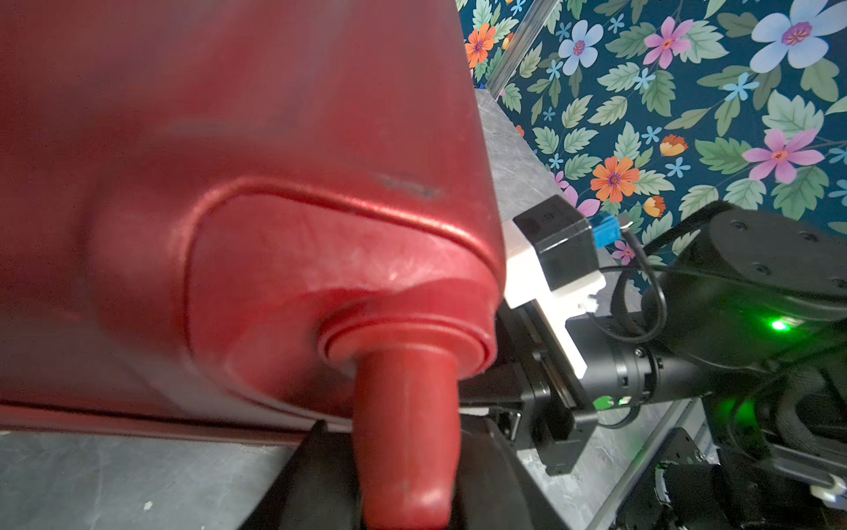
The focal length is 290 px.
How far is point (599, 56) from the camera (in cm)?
58.3
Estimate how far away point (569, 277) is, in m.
0.16
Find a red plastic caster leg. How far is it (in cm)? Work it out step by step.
Pixel: (408, 413)
Edge pixels: (353, 439), (459, 439)
Apparent span = 459 - 353 = 106 px
Actual span ~ 2.2 cm
Distance = focal length * actual span / apparent span = 290 * 2.2 / 106 = 6.0 cm
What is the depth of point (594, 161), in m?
0.63
